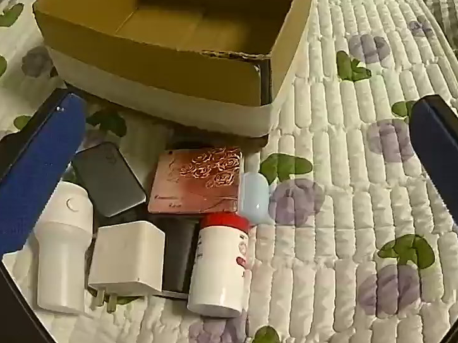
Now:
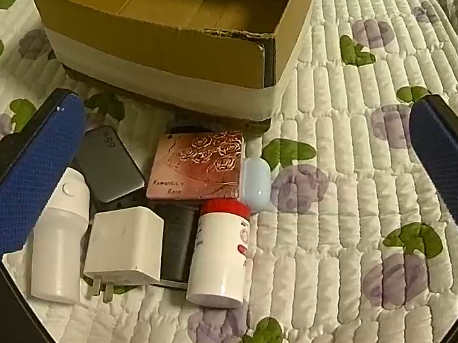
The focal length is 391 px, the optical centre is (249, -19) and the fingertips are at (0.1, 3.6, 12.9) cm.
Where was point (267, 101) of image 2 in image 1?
[264, 117]
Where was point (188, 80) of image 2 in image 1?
[187, 98]
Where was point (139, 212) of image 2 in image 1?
[141, 225]
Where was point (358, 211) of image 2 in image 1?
[353, 223]
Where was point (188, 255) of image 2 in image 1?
[189, 266]
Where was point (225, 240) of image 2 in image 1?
[224, 253]
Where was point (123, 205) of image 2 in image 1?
[125, 219]
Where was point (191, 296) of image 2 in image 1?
[192, 306]
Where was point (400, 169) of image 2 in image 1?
[395, 183]
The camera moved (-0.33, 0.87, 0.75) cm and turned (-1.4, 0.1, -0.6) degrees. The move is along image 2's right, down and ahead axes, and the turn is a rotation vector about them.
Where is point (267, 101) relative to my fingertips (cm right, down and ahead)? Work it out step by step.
In image 1: (264, 117)
Lens distortion: small
With the camera's turn undone = (264, 117) rotated by (1.4, -0.1, 0.6) degrees = (262, 107)
Disparity in y = 107 - 101 = 6 px, too small to triangulate
Depth ≈ 27.3 cm
Right of the camera ≈ 1.3 cm
Down from the camera ≈ 8.7 cm
From the fingertips = (right, down, depth) - fingertips = (1.3, 8.7, 27.3) - (0.1, 3.6, 12.9) = (1.2, 5.1, 14.4) cm
Between the fingers? no
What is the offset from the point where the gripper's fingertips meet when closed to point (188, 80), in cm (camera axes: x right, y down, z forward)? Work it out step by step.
In image 1: (187, 98)
Lens distortion: small
With the camera's turn undone = (187, 98) rotated by (1.4, -0.1, 0.6) degrees = (186, 87)
Disparity in y = 87 - 80 = 7 px, too small to triangulate
Depth ≈ 27.4 cm
Right of the camera ≈ -4.4 cm
Down from the camera ≈ 7.2 cm
From the fingertips = (right, down, depth) - fingertips = (-4.4, 7.2, 27.4) - (0.1, 3.6, 12.9) = (-4.5, 3.6, 14.5) cm
Between the fingers? no
